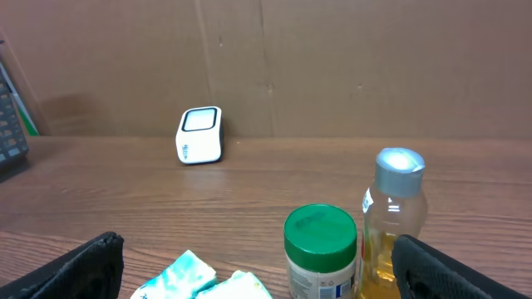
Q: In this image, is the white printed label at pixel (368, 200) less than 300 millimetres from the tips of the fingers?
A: Yes.
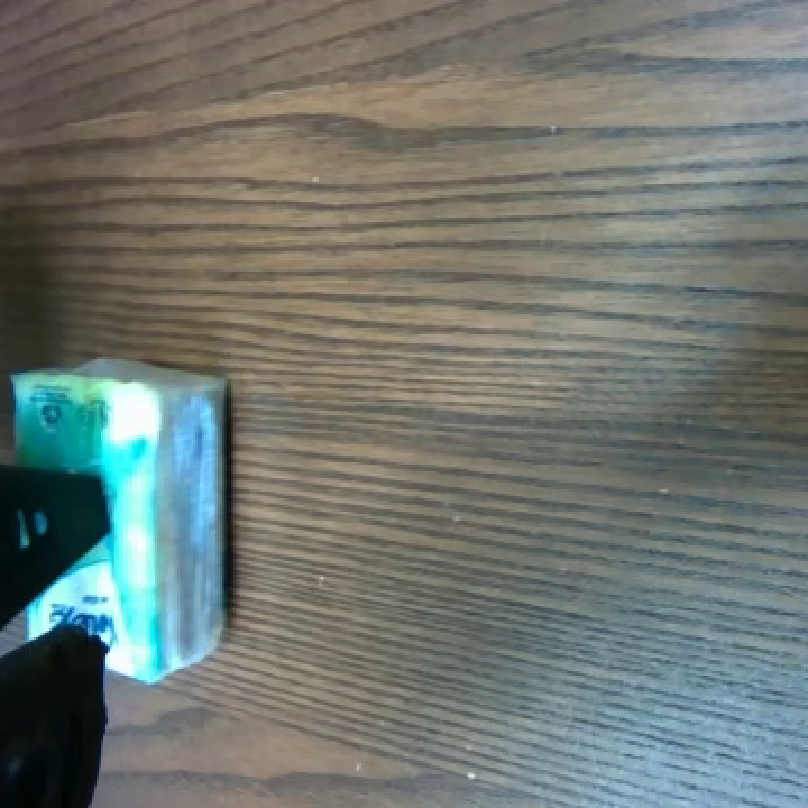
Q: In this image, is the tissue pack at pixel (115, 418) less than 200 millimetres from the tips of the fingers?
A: Yes.
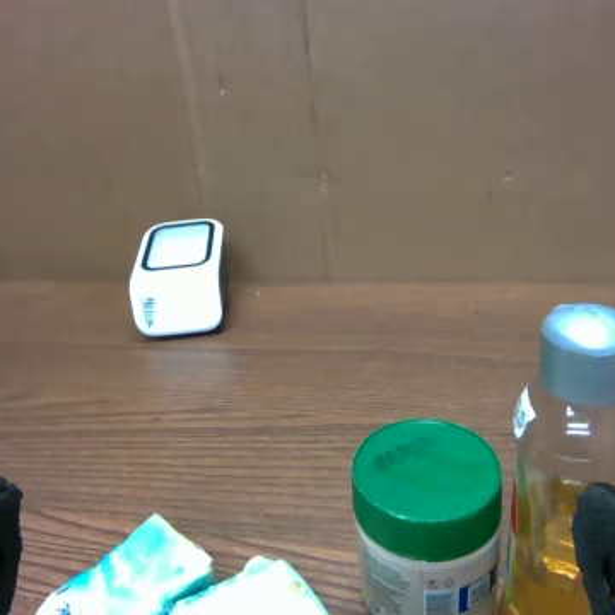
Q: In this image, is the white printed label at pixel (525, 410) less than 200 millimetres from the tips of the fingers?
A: Yes.
